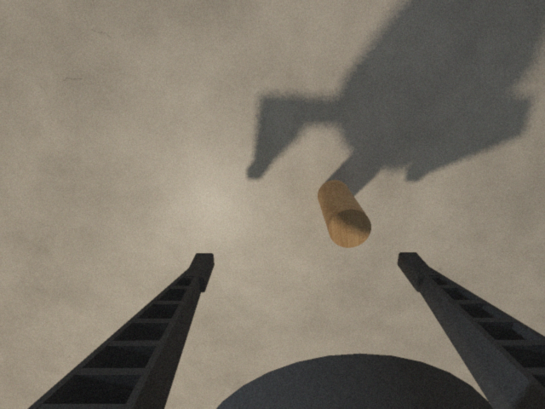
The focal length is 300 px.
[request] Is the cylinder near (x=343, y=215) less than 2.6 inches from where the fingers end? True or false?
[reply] True.
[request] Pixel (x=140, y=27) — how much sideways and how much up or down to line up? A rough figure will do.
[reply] 4 inches left, then 5 inches up.
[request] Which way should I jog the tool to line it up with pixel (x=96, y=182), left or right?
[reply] Left.
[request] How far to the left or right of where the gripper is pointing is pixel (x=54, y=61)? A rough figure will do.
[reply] 6 inches left.
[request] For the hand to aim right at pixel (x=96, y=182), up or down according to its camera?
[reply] Up.
